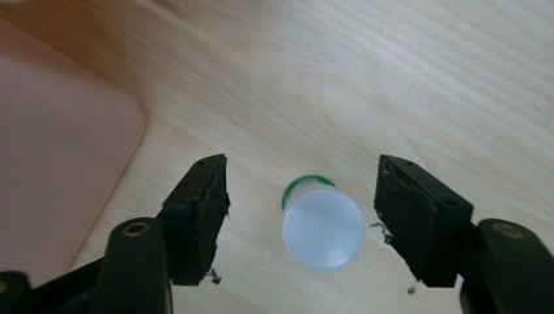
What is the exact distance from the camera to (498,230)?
2.57 inches

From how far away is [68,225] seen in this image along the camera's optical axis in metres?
0.19

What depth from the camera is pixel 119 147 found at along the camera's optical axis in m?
0.19

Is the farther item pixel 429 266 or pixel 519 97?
pixel 519 97

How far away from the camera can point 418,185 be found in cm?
7.9

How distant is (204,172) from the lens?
0.09m

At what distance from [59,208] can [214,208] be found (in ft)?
0.55

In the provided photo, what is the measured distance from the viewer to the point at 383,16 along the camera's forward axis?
0.18 metres

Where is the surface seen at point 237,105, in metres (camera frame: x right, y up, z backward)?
(-0.025, 0.034, -0.187)

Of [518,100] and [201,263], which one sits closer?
[201,263]

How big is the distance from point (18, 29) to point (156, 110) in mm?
102

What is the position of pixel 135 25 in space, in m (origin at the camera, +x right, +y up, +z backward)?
(-0.092, 0.086, -0.184)

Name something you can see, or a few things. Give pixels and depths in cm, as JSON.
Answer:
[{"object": "small white bottle", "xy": [322, 229], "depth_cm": 13.5}]

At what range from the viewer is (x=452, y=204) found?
0.229 feet

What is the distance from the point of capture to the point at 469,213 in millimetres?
68

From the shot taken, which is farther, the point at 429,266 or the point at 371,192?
the point at 371,192

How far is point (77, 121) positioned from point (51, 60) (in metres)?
0.04

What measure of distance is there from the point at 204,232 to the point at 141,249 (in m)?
0.02
